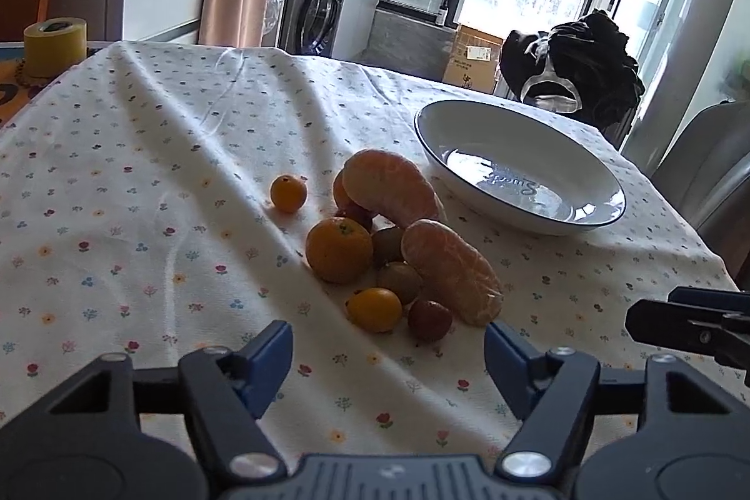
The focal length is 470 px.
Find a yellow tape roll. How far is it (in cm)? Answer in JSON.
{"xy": [55, 46], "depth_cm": 38.1}
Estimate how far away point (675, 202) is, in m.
1.174
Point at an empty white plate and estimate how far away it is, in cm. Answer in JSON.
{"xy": [577, 171], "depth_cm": 43.9}
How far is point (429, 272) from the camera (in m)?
0.270
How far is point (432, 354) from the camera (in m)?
0.247
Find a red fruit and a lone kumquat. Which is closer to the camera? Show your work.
Red fruit: at (430, 319), depth: about 24.3 cm
Lone kumquat: at (288, 193), depth: about 30.3 cm
Compare the depths: 24.3 < 30.3
Answer: red fruit
